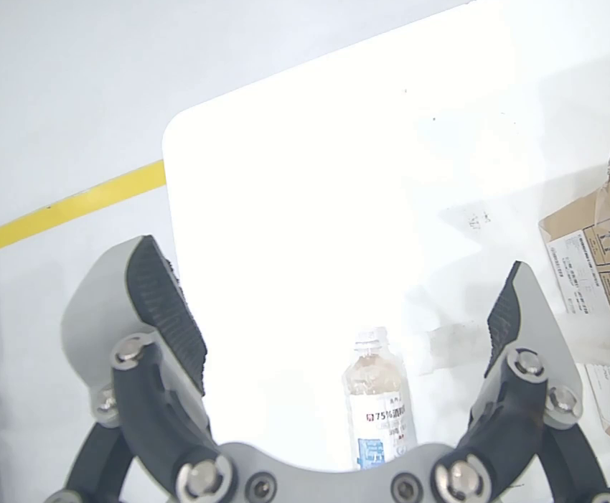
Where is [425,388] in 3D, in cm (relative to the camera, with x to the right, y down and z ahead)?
(13.9, 15.9, 38.7)

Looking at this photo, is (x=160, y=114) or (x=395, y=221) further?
(x=160, y=114)

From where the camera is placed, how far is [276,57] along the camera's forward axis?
118.3 centimetres

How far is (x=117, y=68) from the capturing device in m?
1.40

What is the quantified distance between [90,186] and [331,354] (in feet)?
4.43

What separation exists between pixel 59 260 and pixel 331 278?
138.8 cm

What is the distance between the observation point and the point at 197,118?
0.52m

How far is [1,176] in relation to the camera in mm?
1559

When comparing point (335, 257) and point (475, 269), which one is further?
point (335, 257)

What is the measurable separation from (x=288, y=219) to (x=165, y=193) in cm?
95.2

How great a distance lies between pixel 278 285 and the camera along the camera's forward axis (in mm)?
458

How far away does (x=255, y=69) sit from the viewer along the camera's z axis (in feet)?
3.95

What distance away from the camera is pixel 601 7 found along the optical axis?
1.170 ft

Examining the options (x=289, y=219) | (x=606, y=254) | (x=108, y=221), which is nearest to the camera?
(x=606, y=254)

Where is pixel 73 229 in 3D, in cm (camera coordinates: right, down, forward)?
(-90.5, -8.7, 139.2)

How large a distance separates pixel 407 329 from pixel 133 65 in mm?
1512

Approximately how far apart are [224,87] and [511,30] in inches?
41.46

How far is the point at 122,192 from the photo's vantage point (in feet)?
4.37

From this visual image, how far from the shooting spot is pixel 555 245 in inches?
13.07

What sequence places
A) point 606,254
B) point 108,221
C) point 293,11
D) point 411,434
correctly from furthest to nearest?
point 108,221 > point 293,11 > point 411,434 > point 606,254

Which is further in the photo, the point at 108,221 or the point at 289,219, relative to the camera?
the point at 108,221

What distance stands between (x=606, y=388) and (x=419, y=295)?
20.4cm

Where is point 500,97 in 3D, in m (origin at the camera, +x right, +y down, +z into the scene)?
(0.237, -0.187, 0.389)
